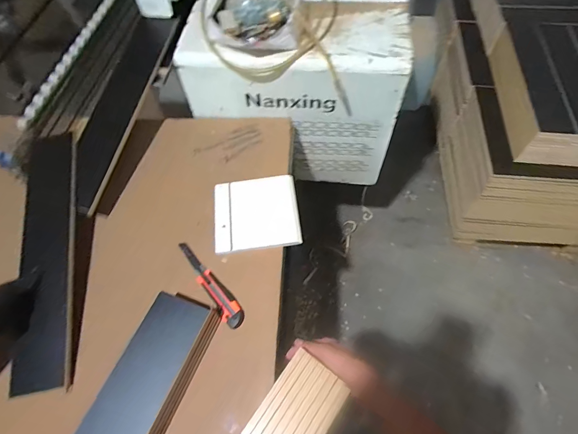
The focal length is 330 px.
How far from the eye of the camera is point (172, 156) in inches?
35.79

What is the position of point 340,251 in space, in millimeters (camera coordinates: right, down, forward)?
(254, 169, 1660)

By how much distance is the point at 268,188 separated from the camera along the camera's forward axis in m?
0.830

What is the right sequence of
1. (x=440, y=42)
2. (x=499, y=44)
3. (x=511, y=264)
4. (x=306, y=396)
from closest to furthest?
(x=306, y=396), (x=499, y=44), (x=511, y=264), (x=440, y=42)

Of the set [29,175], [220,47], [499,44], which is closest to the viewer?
[220,47]

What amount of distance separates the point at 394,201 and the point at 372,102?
1.030 meters

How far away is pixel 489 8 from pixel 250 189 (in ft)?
4.735

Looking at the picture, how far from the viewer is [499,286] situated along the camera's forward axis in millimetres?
1555

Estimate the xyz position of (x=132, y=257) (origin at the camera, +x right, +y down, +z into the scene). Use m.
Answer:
(-0.422, 0.109, 0.902)

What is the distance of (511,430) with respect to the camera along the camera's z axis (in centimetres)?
125.2

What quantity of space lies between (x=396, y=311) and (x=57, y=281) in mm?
1280

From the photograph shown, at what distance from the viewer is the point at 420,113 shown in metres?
1.784

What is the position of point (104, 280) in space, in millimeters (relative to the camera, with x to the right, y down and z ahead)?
(-482, 167, 874)

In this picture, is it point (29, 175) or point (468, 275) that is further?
point (468, 275)

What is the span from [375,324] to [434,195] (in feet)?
2.566

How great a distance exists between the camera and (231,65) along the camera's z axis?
0.824 meters

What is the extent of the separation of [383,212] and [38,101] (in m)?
1.511

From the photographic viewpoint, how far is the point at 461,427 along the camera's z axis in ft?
4.348

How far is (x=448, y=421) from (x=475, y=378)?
20.2 centimetres

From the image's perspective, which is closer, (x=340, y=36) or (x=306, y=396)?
(x=306, y=396)

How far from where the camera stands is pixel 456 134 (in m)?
1.516

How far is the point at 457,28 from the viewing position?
5.325 ft

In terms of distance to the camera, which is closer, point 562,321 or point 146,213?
point 146,213
